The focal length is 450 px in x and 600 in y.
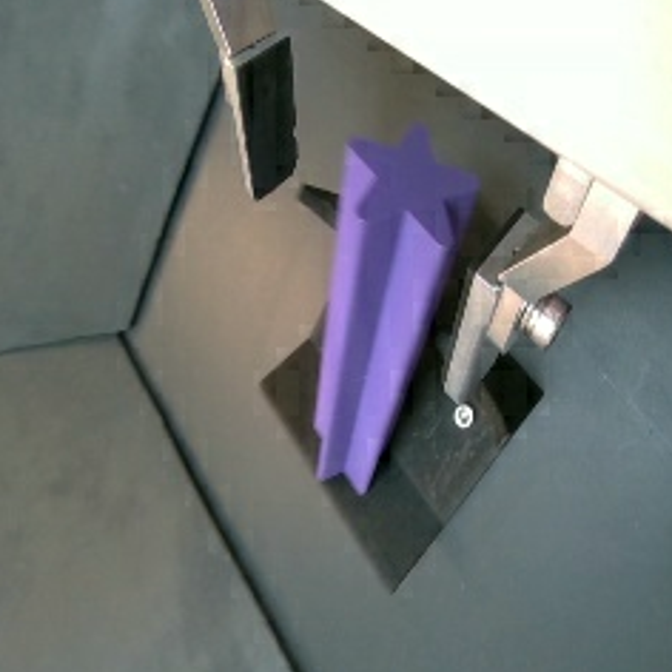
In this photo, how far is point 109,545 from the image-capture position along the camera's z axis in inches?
13.48

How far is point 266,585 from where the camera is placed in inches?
13.05

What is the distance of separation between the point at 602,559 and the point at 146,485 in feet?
1.051

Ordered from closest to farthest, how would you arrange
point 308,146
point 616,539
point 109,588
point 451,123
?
point 616,539 → point 451,123 → point 308,146 → point 109,588

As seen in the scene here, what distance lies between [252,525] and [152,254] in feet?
0.619

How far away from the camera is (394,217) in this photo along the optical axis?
13.1 centimetres

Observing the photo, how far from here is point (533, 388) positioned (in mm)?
216

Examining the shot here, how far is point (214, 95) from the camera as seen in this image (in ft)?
1.093

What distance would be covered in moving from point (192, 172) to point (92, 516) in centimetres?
22.1

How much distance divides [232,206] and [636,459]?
0.902ft

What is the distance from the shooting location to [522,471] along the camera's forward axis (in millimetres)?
227

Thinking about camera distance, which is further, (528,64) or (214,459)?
(214,459)

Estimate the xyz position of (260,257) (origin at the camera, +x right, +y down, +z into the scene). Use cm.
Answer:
(-5.4, -4.2, 31.7)

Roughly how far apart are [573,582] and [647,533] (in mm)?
38

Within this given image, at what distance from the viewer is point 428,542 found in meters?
0.241

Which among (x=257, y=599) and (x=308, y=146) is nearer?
(x=308, y=146)

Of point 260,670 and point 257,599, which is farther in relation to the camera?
point 257,599

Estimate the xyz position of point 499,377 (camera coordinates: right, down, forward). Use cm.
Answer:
(7.6, 1.4, 20.4)

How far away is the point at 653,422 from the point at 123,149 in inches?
14.30

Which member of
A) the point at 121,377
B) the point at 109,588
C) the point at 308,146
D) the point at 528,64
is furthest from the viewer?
the point at 121,377

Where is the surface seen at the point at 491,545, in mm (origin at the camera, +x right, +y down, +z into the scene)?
(84, 85, 237)

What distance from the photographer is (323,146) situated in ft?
0.930

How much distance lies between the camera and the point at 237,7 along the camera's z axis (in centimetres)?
13.3
